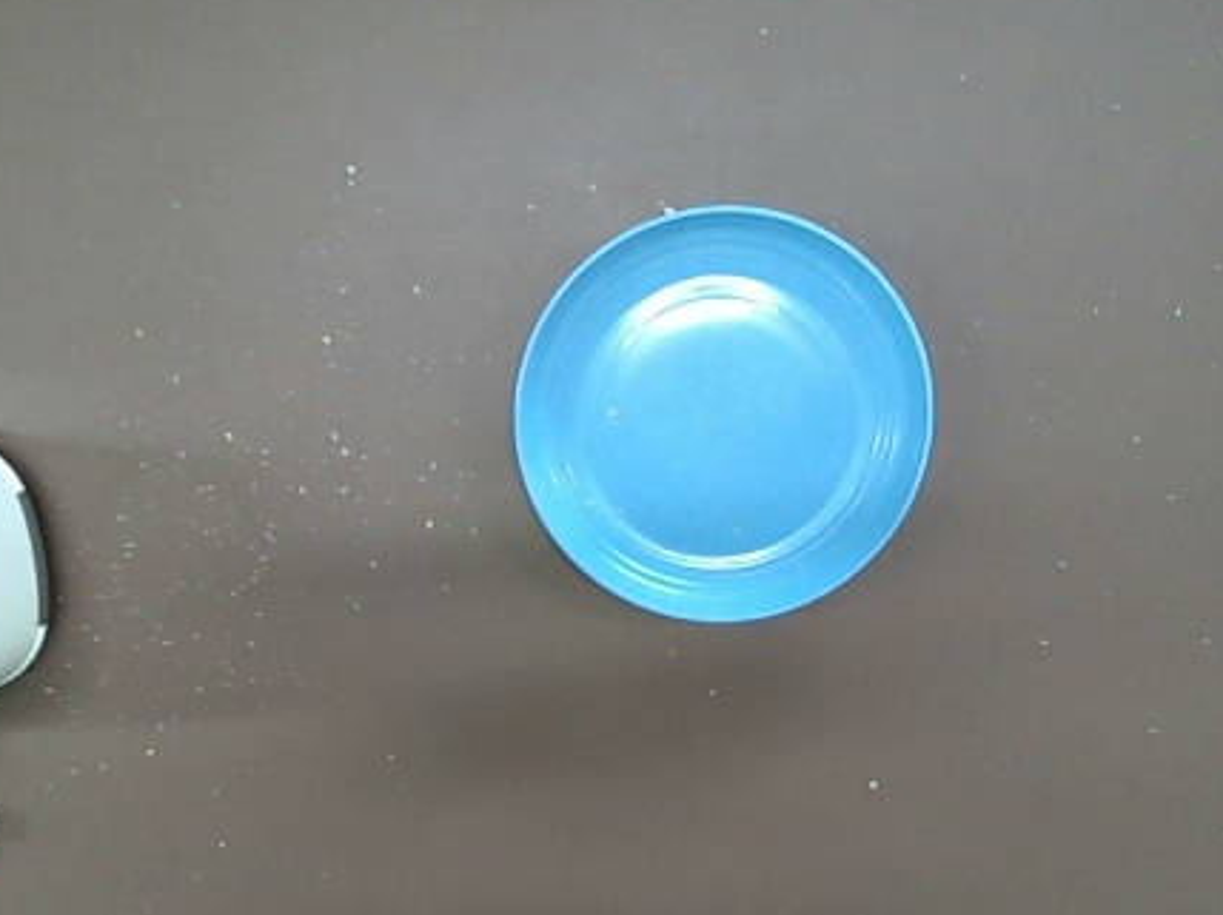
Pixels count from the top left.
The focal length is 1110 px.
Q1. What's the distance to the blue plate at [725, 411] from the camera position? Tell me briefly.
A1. Relative to the camera, the blue plate at [725, 411] sits at a depth of 54.3cm.

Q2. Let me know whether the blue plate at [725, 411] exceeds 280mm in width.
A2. No.

